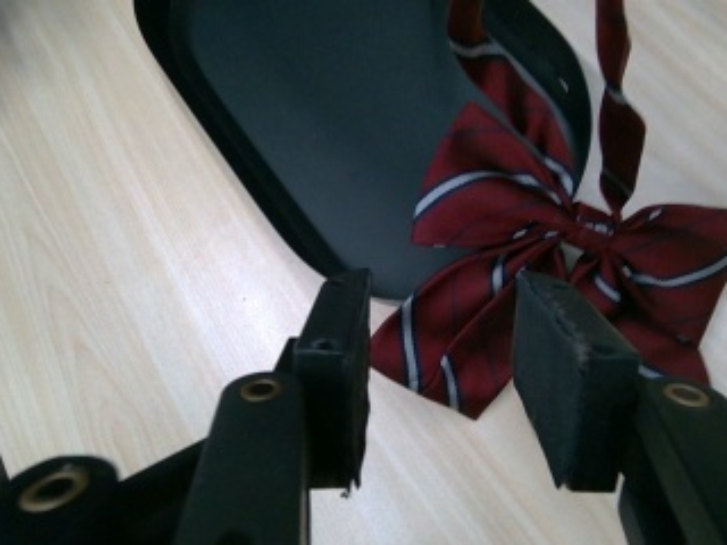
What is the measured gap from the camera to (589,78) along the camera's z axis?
9.17 inches

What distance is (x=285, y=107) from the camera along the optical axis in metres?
0.28

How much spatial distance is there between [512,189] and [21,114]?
329mm

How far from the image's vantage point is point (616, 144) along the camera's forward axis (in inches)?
6.20

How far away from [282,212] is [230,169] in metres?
0.04

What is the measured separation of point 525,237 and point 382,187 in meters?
0.09

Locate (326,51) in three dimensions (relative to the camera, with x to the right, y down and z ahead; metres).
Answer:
(-0.021, -0.124, 0.278)

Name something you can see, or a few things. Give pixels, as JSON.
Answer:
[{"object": "bow tie", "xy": [548, 244]}]

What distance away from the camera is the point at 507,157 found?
7.32 inches

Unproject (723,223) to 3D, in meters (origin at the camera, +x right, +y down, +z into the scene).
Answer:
(0.141, -0.019, 0.183)

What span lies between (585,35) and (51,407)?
34.7 cm

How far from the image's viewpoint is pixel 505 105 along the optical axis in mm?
178

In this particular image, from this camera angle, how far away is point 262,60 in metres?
0.29

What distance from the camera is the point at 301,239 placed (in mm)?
260

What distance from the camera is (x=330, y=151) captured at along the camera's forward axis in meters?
0.27

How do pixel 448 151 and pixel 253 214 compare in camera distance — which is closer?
pixel 448 151

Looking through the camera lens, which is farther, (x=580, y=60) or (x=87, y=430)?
(x=87, y=430)

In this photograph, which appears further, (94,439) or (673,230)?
(94,439)
